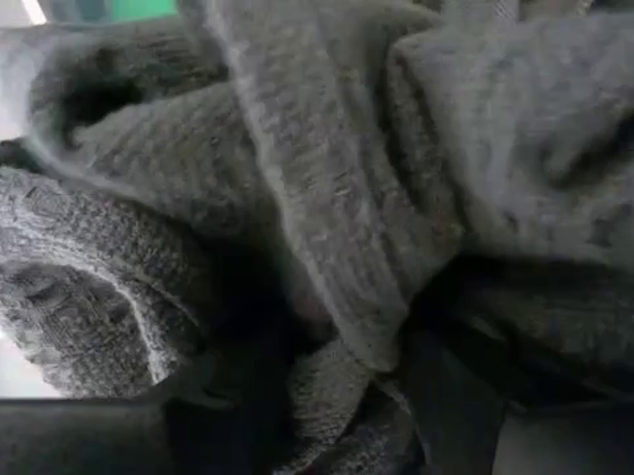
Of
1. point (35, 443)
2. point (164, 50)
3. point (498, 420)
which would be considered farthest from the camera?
point (164, 50)

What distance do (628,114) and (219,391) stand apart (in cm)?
7.3

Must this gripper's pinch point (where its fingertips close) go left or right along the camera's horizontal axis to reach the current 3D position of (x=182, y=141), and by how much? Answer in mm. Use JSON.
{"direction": "left", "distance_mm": 30}

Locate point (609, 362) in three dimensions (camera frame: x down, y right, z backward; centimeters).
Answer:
(2.3, 5.3, -7.9)

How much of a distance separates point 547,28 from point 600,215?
0.031m

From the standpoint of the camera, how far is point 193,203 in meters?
0.080

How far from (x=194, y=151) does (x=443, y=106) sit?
0.045 meters

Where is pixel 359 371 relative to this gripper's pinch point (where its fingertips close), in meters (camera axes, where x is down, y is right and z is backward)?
(0.007, 0.004, 0.022)

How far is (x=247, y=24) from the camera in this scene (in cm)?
7.3

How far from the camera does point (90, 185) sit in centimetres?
8.1

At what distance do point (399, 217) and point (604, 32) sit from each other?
42 mm

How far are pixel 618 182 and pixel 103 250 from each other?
0.089 meters

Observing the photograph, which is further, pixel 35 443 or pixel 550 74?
pixel 550 74

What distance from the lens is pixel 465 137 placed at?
7.3 centimetres

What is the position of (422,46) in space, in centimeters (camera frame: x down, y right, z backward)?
(-3.4, 1.9, -7.7)

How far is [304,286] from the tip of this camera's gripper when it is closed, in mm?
26

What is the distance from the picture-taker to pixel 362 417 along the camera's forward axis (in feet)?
0.304

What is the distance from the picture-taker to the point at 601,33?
6.7 centimetres

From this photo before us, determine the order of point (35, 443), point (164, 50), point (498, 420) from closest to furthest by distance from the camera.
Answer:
1. point (35, 443)
2. point (498, 420)
3. point (164, 50)

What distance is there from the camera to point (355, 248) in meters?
0.077

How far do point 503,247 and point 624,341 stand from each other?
1.07 inches

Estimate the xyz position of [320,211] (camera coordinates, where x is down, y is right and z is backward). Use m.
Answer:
(-0.005, 0.000, -0.076)

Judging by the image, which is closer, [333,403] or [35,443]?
[35,443]

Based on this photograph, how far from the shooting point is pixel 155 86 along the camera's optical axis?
0.289 ft

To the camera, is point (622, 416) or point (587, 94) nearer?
point (622, 416)

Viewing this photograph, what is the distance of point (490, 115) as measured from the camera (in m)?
0.070
